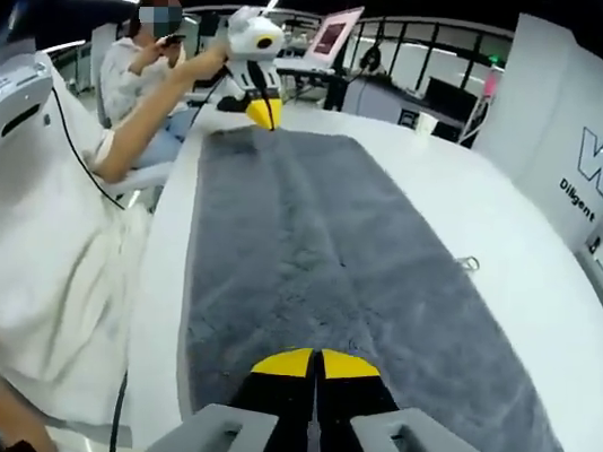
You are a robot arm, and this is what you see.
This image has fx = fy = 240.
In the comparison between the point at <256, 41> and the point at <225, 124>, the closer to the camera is the point at <256, 41>.
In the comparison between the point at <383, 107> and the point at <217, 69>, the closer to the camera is the point at <217, 69>.
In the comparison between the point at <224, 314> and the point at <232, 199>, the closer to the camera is the point at <224, 314>.
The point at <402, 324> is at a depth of 19 centimeters.
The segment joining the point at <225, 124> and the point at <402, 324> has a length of 50 centimeters.
